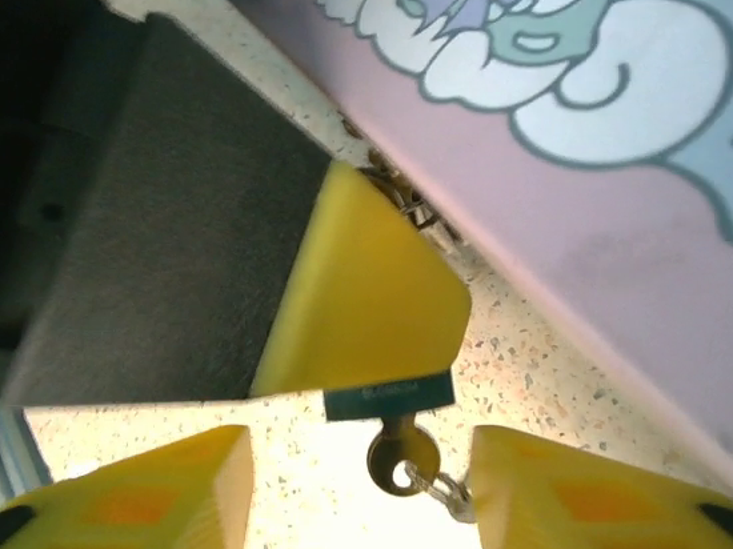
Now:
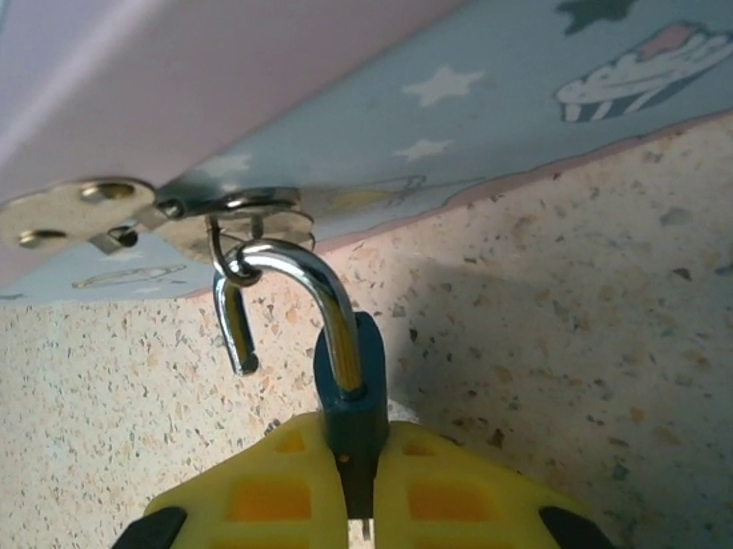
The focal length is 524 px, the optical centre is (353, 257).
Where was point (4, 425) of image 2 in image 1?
hidden
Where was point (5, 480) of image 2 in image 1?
hidden
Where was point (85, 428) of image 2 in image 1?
hidden
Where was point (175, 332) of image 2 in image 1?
hidden
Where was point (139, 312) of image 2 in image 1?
hidden
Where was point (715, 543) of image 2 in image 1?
out of view
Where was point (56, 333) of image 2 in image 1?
hidden
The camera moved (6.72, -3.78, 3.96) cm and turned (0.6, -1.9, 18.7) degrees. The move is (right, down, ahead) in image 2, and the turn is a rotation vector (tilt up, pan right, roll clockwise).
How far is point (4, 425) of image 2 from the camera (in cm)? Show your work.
Match in image 1: hidden, so can't triangulate
Depth ≈ 25.0 cm
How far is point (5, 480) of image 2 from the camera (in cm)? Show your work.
Match in image 1: hidden, so can't triangulate
Depth ≈ 24.6 cm
